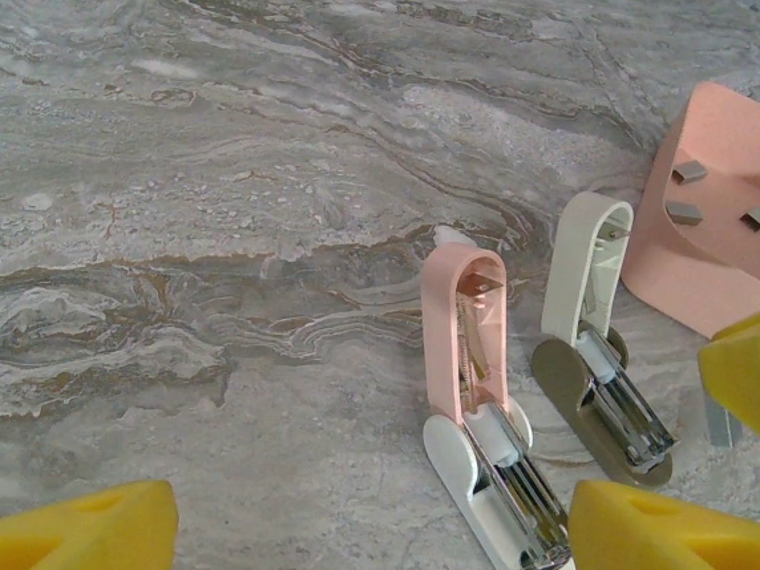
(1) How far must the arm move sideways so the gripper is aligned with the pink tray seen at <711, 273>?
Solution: right: 14.7 centimetres
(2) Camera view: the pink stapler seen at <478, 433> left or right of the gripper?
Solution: right
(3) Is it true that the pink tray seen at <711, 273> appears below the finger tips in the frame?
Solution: no
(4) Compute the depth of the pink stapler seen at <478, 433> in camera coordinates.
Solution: approx. 17.1 centimetres
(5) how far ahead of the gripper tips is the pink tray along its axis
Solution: approx. 14.3 centimetres
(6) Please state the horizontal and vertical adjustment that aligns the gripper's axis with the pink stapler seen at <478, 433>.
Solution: right: 3.5 centimetres; down: 3.8 centimetres
